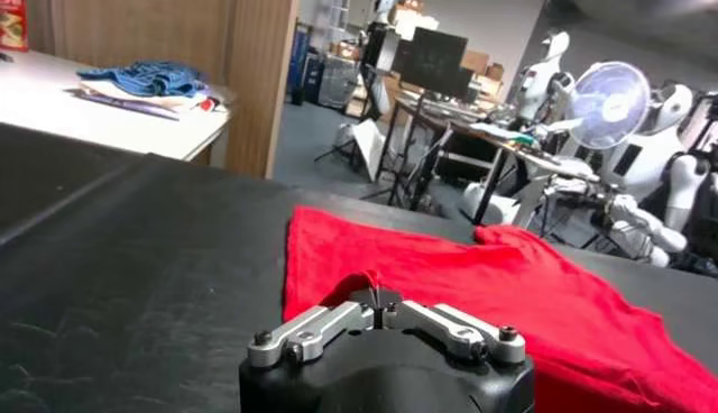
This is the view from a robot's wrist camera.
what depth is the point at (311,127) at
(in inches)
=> I'd estimate 180 in.
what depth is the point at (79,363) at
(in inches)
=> I'd estimate 9 in.
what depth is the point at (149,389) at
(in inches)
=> I'd estimate 9 in.
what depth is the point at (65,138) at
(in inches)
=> I'd estimate 21 in.
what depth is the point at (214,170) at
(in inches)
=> I'd estimate 23 in.
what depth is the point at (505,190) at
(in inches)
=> I'd estimate 121 in.
